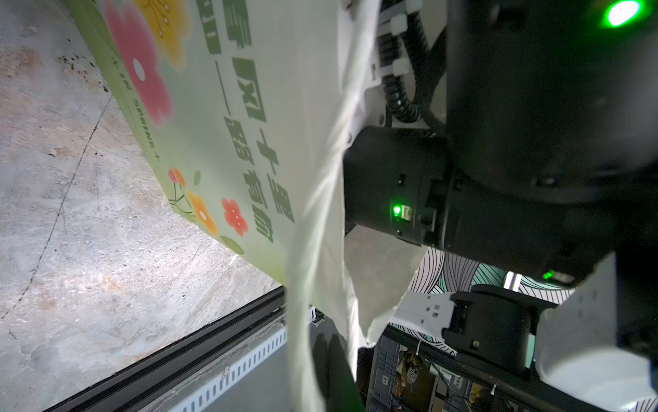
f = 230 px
<question>Give the depth of the surface at (100, 173) relative to the camera. [inches] No need to be exact.</question>
<answer>8 inches</answer>
<question>What's the range from the camera to the surface at (89, 295)? [inches] No need to be exact.</question>
<answer>9 inches</answer>
<question>Do you think the surface at (499, 315) or the surface at (332, 355) is closer to the camera?</question>
<answer>The surface at (332, 355)</answer>
<question>what is distance of the surface at (116, 175) to the camera
[inches] No need to be exact.</question>
<answer>9 inches</answer>
<question>Please tell me the depth of the surface at (90, 117) as seen from the camera. [inches] No need to be exact.</question>
<answer>8 inches</answer>
<question>the depth at the surface at (88, 83)? [inches] No need to be exact.</question>
<answer>8 inches</answer>
